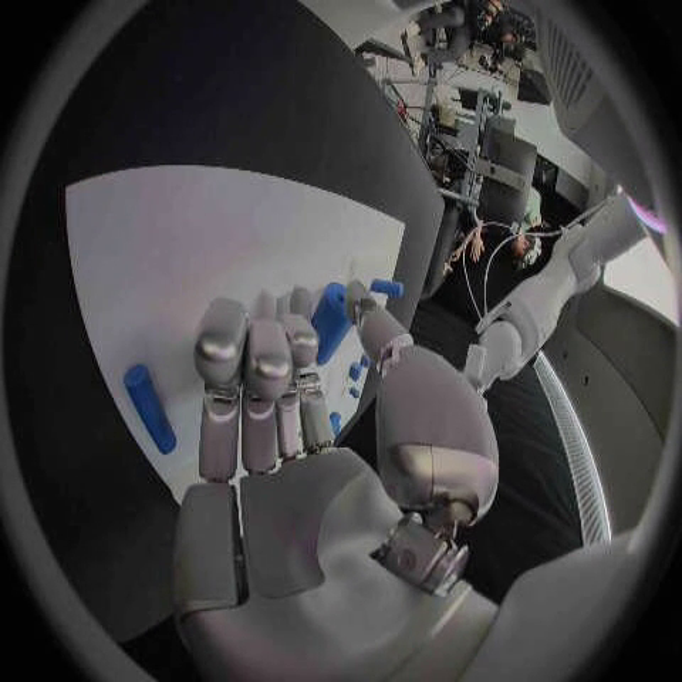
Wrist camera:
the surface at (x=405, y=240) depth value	34.3 centimetres
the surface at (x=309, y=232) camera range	14.4 centimetres
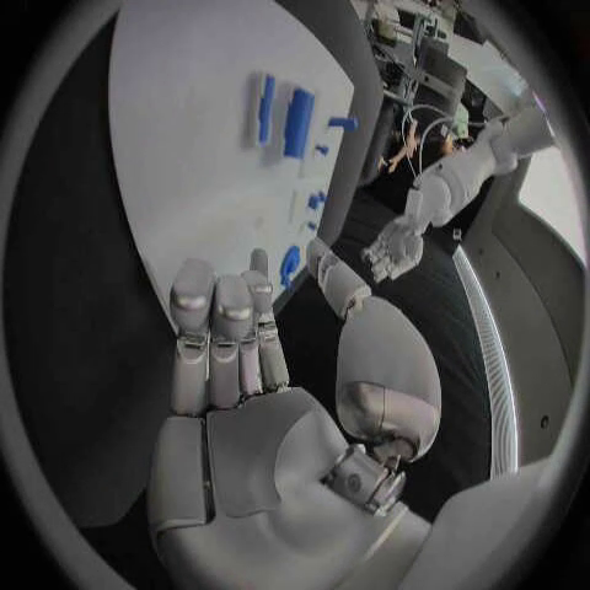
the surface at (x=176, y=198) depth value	9.8 centimetres
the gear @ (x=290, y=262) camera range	33.5 centimetres
